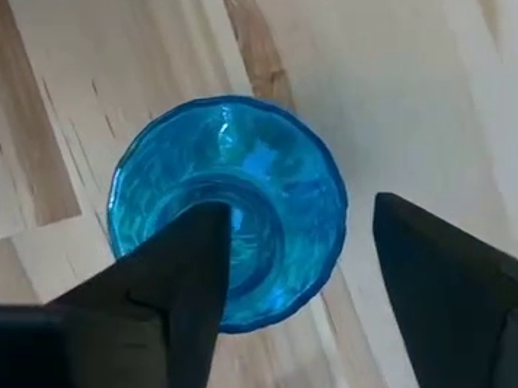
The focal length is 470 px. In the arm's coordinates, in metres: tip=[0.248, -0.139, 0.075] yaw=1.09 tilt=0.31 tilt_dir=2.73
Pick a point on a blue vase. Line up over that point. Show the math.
Blue vase: pixel (229, 151)
Spot straight below the gripper: (307, 204)
Gap right in the image ≈ -0.020 m
Gap up in the image ≈ 0.013 m
Image right, in the arm's axes = (cos(yaw), sin(yaw)) = (cos(1.09), sin(1.09)) = (0.462, 0.887)
Image up, in the arm's axes = (-sin(yaw), cos(yaw)) = (-0.887, 0.462)
Move = gap right · image right + gap up · image up = -0.020 · (0.462, 0.887) + 0.013 · (-0.887, 0.462) = (-0.021, -0.012) m
Goal = tip + move = (0.248, -0.139) + (-0.021, -0.012) = (0.227, -0.151) m
Distance to move = √((-0.021)² + (-0.012)²) = 0.024 m
Lined up before moving (within 0.02 m)? 0.024 ≥ 0.02, so no
